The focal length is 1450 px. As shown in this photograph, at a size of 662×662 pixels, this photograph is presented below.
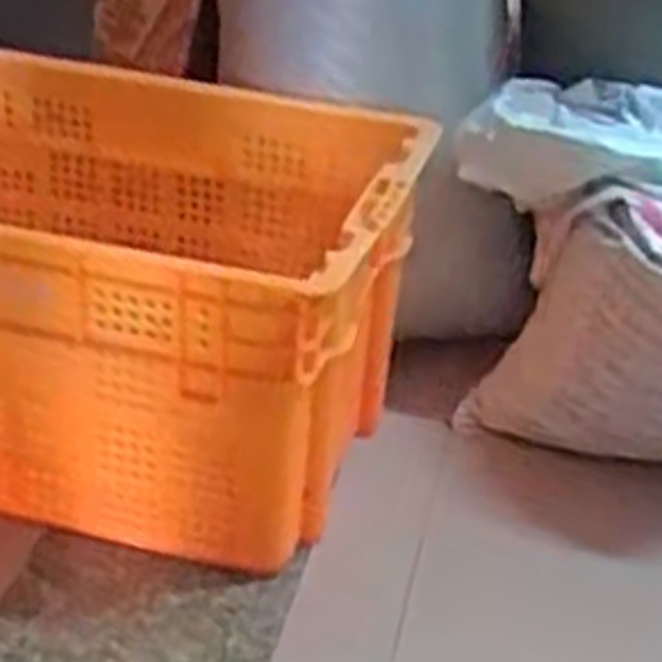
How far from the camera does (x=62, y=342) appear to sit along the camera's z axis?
4.054ft

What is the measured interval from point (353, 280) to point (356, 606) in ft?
1.965

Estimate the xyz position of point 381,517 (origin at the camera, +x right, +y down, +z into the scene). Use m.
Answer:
(0.057, 0.213, 1.645)

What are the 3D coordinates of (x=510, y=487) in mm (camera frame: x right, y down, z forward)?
(194, 170, 1560)

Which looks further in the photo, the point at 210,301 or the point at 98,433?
the point at 98,433

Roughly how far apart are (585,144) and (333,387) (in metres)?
0.373

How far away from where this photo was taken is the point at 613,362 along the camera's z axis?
1.454 meters

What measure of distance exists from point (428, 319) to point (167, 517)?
457 mm

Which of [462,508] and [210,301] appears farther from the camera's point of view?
[462,508]

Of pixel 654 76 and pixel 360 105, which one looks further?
pixel 654 76

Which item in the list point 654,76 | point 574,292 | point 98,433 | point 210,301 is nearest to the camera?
point 210,301

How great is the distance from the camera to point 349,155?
1.462 m

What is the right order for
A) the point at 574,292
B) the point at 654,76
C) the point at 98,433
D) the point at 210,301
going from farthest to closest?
the point at 654,76 > the point at 574,292 > the point at 98,433 > the point at 210,301

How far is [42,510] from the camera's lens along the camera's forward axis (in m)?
1.347

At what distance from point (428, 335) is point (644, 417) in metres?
0.287

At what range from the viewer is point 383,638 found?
170.3 cm

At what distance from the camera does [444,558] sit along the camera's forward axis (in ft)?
5.396

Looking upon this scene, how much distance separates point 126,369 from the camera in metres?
1.229

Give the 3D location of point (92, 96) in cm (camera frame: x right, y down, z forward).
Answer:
(-25.0, -24.5, 153.4)

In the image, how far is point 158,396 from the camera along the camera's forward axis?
1233mm

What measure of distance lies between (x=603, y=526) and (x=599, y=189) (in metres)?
0.356

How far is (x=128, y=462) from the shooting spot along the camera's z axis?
1.286 meters

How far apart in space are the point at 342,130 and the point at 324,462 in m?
0.348
